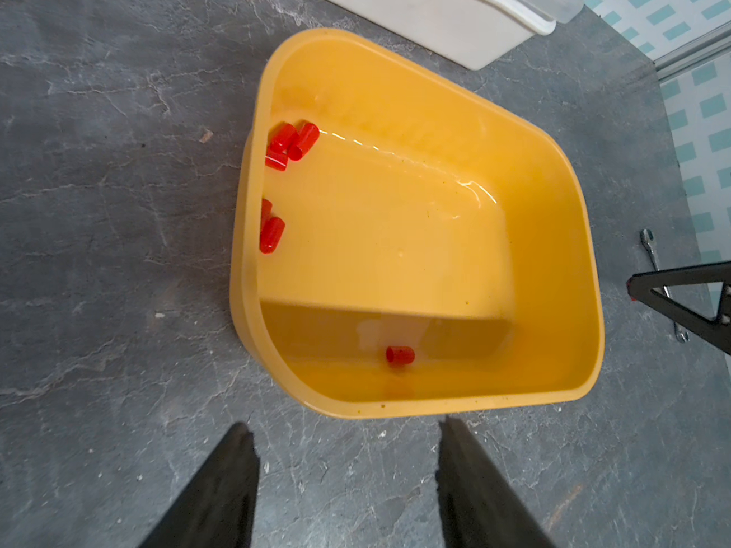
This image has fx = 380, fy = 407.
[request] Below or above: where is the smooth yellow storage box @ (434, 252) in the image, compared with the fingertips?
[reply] Above
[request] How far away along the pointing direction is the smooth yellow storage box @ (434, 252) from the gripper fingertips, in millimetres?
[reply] ~169mm
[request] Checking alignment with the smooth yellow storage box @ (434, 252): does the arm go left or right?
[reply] Right
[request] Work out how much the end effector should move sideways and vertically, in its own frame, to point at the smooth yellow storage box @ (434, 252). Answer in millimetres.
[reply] Right: 67mm; down: 44mm
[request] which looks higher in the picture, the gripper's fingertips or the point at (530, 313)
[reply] The point at (530, 313)
